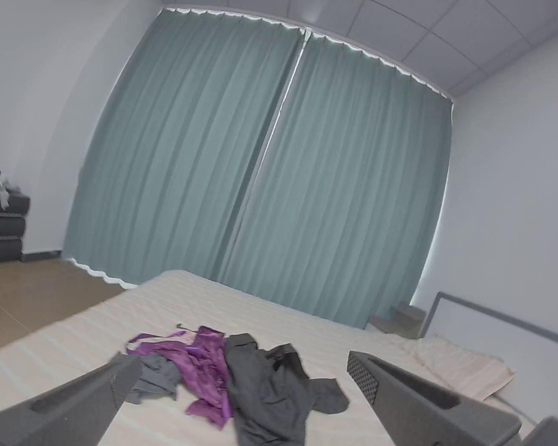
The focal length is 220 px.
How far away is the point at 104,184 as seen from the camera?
1627mm

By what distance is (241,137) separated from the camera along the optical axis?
5.796 feet

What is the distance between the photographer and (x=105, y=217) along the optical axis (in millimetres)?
1619

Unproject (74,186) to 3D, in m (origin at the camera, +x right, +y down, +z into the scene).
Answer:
(-1.884, -0.407, 1.542)

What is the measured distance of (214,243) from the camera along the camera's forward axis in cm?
171.4

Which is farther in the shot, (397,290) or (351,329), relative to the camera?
(397,290)

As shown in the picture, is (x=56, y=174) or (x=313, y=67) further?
(x=313, y=67)

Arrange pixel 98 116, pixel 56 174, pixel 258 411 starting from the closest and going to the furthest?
pixel 258 411, pixel 56 174, pixel 98 116

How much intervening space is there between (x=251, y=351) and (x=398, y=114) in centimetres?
234.1

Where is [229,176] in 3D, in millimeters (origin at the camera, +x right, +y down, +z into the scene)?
(-393, -379, 1746)

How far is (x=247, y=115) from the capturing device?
1.78m

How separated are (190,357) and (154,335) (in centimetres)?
16.0

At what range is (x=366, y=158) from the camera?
73.72 inches

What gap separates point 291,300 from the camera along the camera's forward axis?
1.76 m

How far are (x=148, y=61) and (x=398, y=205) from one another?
2706mm

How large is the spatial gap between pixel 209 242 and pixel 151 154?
0.93 meters

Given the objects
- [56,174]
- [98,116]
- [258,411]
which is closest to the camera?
[258,411]

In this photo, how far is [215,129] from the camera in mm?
1746

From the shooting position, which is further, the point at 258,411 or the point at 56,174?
the point at 56,174

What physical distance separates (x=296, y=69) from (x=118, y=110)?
66.49 inches

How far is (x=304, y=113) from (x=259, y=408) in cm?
198.5

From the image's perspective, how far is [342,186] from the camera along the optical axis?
184.0cm

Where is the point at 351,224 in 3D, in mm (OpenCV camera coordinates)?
(609, 8, 1844)
